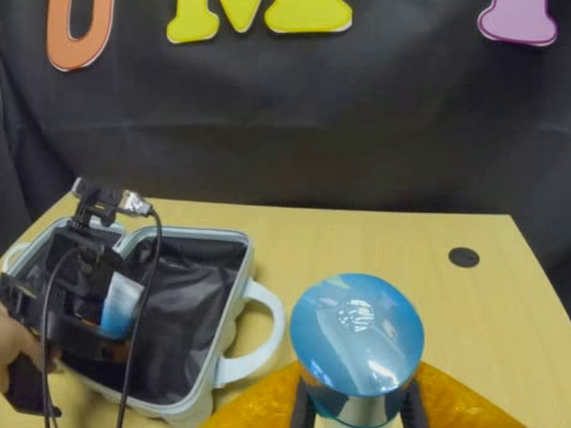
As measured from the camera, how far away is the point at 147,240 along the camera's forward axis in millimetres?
678

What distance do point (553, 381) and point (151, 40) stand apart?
0.98 m

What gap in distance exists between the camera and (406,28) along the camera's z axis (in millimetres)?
610

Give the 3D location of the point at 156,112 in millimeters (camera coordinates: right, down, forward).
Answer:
(-280, -242, 799)

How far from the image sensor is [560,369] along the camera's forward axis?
1.393ft

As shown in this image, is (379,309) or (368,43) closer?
(379,309)

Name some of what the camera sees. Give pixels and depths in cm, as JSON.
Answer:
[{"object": "blue-capped bottle", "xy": [356, 339], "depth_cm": 8.9}]

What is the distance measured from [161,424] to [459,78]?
2.583ft

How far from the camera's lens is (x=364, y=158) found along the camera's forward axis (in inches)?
30.55

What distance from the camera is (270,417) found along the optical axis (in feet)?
0.33

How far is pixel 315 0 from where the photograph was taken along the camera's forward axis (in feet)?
2.03

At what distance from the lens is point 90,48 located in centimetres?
77.5

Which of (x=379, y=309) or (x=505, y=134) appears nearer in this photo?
(x=379, y=309)

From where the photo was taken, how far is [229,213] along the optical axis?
2.781ft

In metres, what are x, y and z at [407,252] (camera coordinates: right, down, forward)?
(0.221, 0.079, 0.704)

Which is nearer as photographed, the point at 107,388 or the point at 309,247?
the point at 107,388

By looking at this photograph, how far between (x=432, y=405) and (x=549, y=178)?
2.754ft

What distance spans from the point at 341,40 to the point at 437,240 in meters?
0.46
